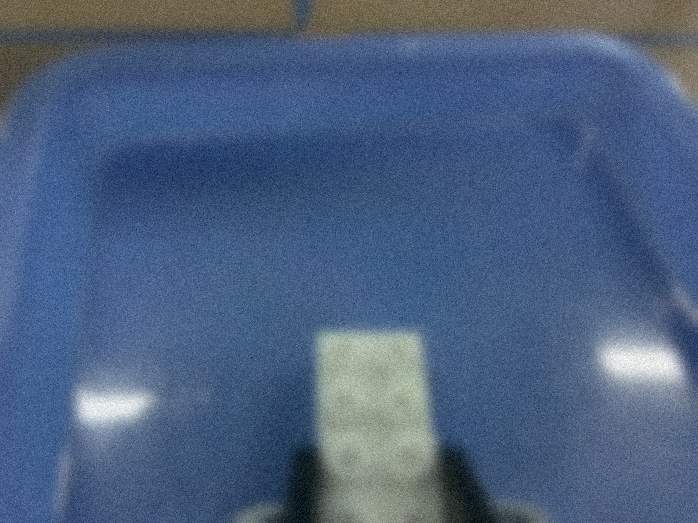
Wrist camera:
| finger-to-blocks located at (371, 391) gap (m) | 0.028 |
